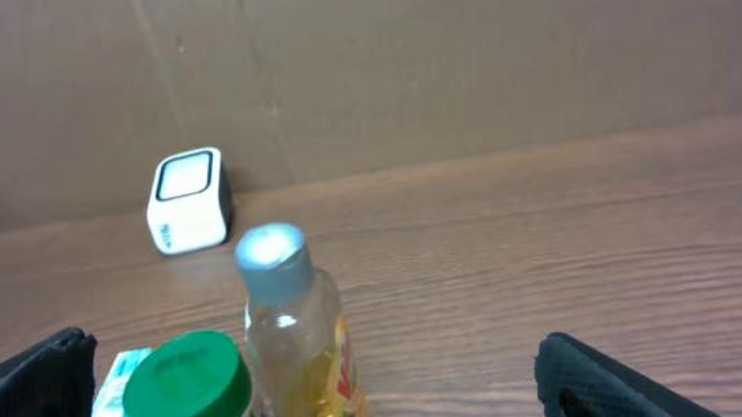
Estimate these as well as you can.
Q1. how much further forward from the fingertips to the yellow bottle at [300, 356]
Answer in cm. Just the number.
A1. 7.4

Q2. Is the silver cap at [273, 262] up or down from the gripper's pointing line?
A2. down

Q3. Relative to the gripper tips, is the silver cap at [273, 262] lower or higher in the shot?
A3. higher

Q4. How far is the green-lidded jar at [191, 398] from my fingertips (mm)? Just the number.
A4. 167

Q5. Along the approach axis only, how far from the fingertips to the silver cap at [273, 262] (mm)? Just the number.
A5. 81

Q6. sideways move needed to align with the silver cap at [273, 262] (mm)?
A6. left: 22

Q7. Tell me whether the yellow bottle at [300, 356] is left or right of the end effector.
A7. left

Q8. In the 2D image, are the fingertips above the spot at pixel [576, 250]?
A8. no

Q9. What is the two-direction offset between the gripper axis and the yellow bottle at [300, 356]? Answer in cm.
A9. left: 1.1 and down: 7.5

